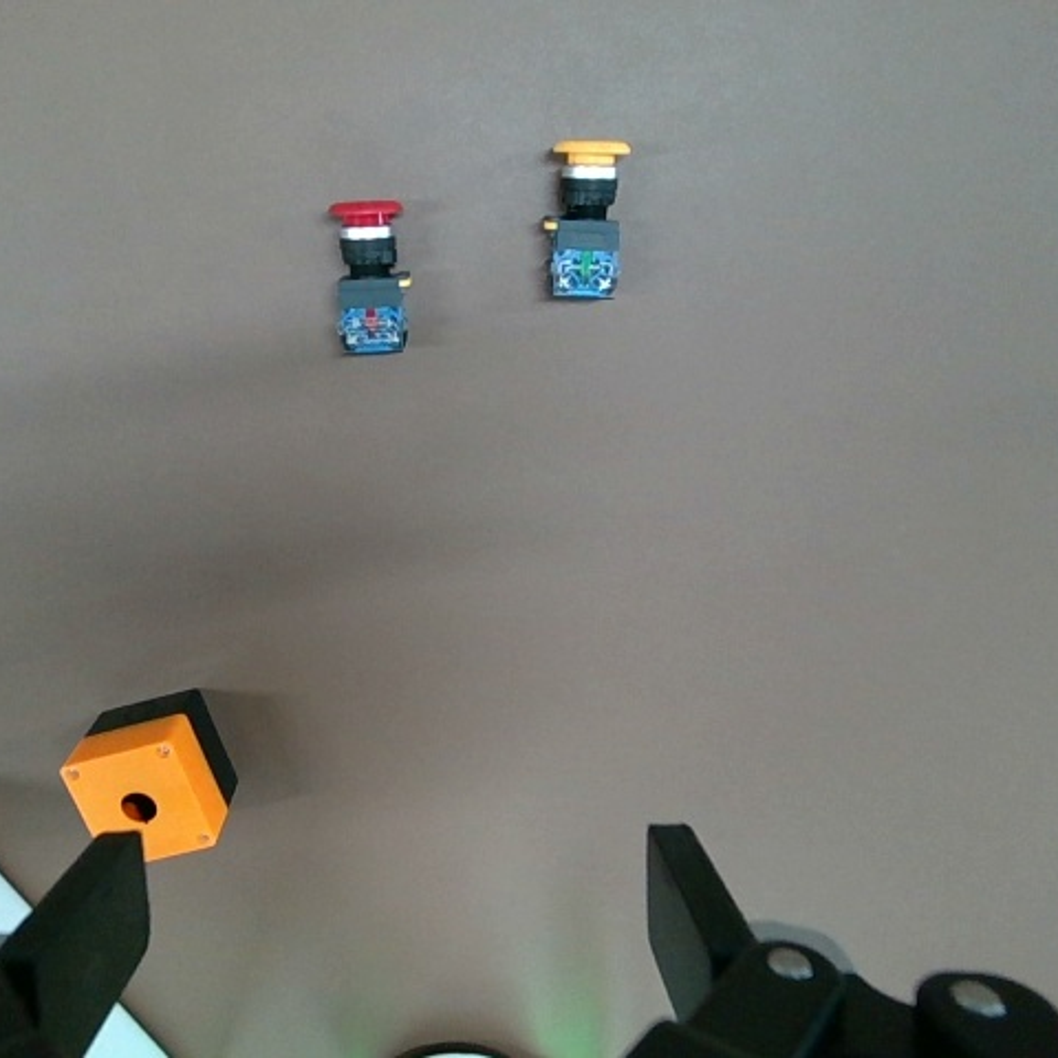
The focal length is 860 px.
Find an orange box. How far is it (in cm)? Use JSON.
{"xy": [150, 772], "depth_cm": 50.5}
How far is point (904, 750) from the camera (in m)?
0.58
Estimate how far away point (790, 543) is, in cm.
52.6
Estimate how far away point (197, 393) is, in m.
0.49
